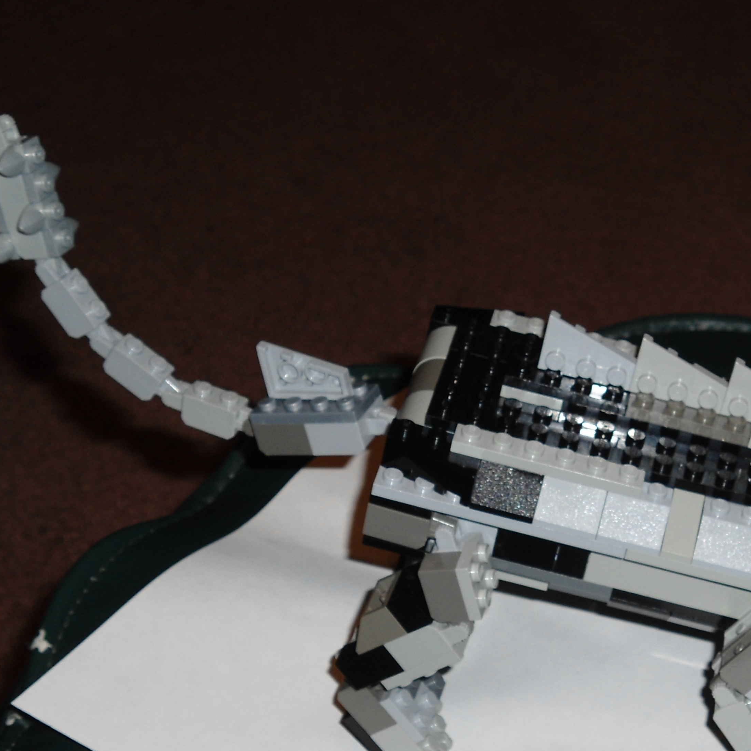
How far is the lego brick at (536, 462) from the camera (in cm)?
51.8
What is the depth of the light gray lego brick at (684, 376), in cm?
53.4
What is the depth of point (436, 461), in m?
0.513
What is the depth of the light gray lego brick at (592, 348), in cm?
53.4
